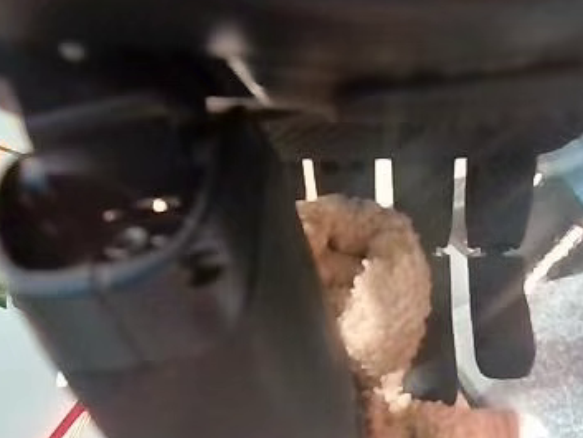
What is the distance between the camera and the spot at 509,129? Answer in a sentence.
Its depth is about 6.8 cm.
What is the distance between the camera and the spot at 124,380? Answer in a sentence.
Its depth is about 5.9 cm.
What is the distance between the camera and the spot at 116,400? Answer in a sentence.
Its depth is about 6.0 cm.
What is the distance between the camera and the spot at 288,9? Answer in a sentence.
Its depth is about 5.1 cm.
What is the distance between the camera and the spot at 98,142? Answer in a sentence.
Its depth is about 5.9 cm.
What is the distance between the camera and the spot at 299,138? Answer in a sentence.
Its depth is about 8.0 cm.
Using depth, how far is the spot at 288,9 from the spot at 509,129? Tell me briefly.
approx 3.5 cm
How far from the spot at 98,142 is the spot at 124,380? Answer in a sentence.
My estimate is 2.6 cm.
